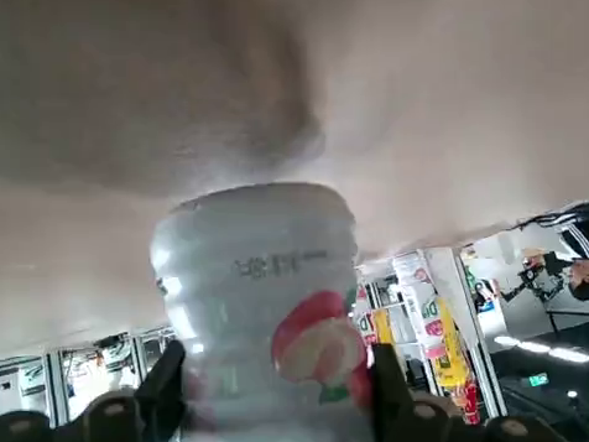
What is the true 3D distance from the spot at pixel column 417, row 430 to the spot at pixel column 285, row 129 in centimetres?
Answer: 7.9
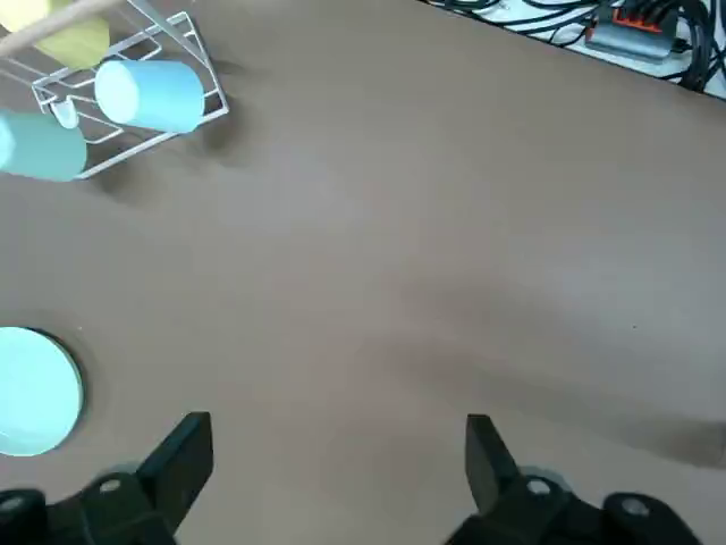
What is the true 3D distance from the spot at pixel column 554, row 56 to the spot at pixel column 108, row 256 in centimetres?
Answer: 64.6
